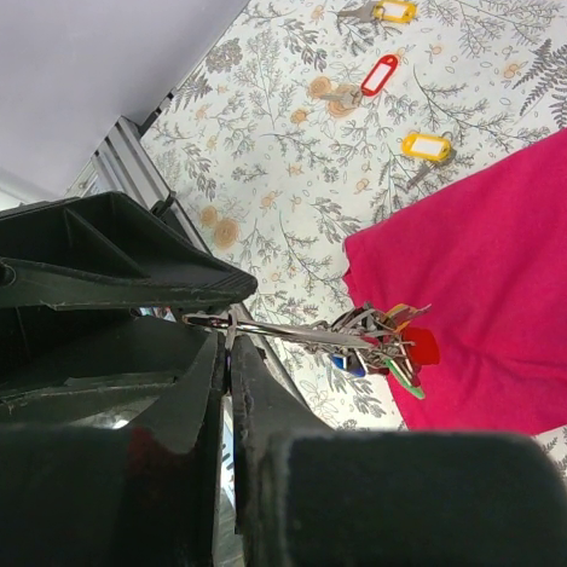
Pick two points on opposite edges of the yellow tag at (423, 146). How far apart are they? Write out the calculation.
True size ≈ 5.0 cm
Endpoints: (401, 142), (451, 152)
Apparent size = √((451 - 401)² + (152 - 142)²) = 51 px
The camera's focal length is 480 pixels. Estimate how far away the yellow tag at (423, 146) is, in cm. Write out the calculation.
Depth = focal length · true size / apparent size = 480 · 5.0 / 51 = 47.1 cm
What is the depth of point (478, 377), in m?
0.369
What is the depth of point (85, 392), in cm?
16.0
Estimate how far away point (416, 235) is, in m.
0.419
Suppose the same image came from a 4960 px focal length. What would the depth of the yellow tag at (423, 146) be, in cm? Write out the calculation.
Depth = focal length · true size / apparent size = 4960 · 5.0 / 51 = 486.3 cm
